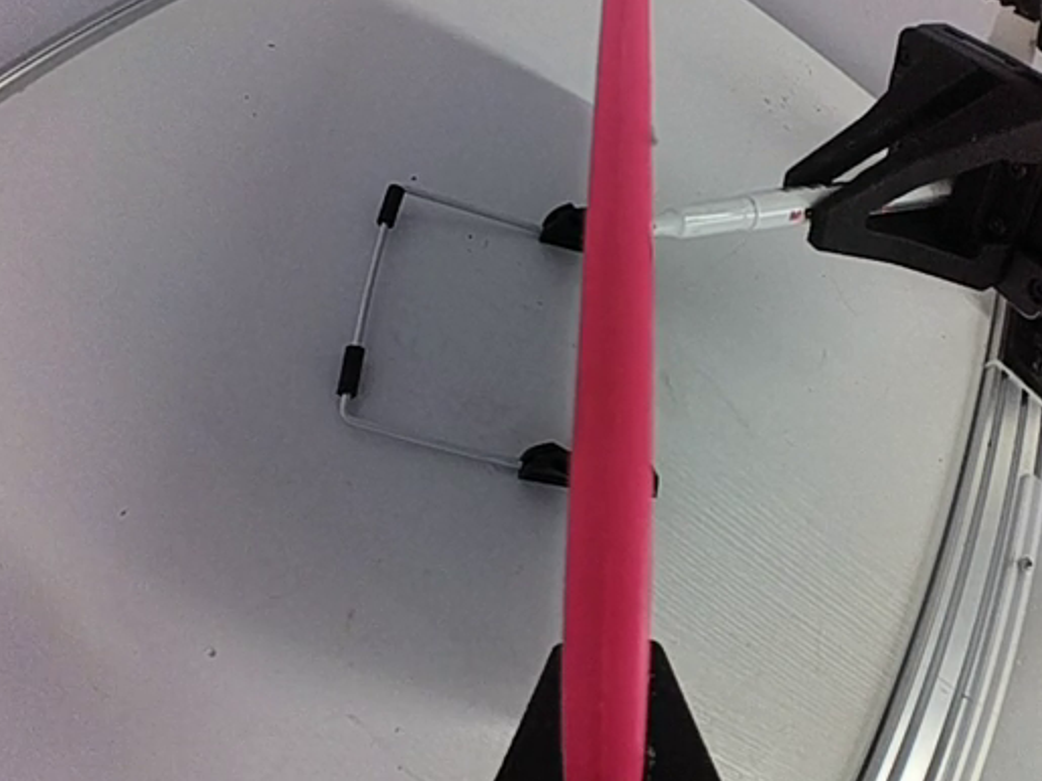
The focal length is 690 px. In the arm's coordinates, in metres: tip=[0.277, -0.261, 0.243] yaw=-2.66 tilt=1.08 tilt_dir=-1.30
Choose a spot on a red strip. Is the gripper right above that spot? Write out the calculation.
Red strip: pixel (612, 521)
Spot straight below the gripper: (428, 696)
Gap right in the picture ≈ -0.020 m (measured parallel to the ground, though from here the point appears right of the landing spot)
Gap up in the picture ≈ 0.006 m
Picture right, in the arm's axes = (cos(yaw), sin(yaw)) = (cos(-2.66), sin(-2.66)) = (-0.886, -0.463)
Picture up, in the arm's axes = (-sin(yaw), cos(yaw)) = (0.463, -0.886)
Move = gap right × picture right + gap up × picture up = -0.020 × (-0.886, -0.463) + 0.006 × (0.463, -0.886) = (0.020, 0.004) m
Goal = tip + move = (0.277, -0.261) + (0.020, 0.004) = (0.297, -0.257) m
Length of the move = √(0.020² + 0.004²) = 0.02040 m
Lined up (within 0.02 m)? 0.02040 ≥ 0.02, so no
